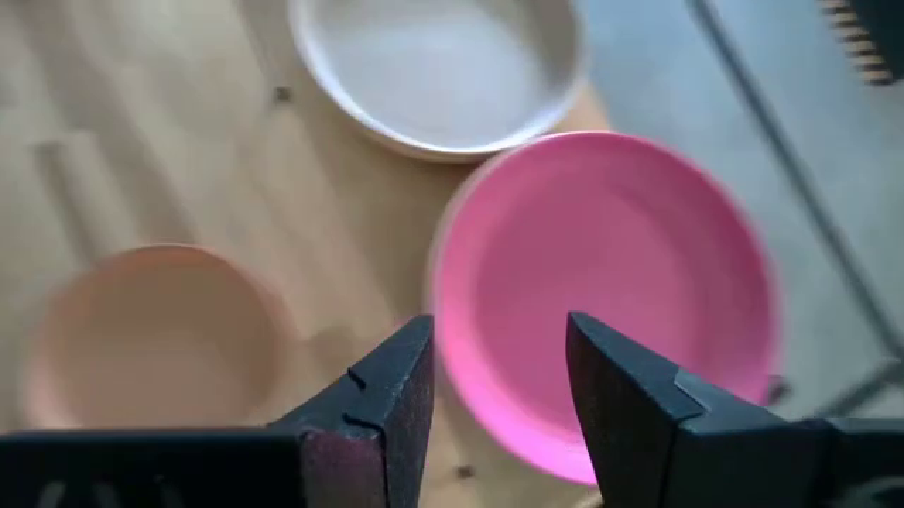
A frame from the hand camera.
Question: How far forward until the jaws are level with the white plate at pixel <449, 72>? (in mm)
Answer: 239 mm

Question: Need the left-right offset of the white plate at pixel <449, 72> wrt the fingertips. (in mm)
Answer: 18 mm to the left

Question: wrist view, how much up or down to line the jaws with the white plate at pixel <449, 72>? (in mm)
Answer: 63 mm up

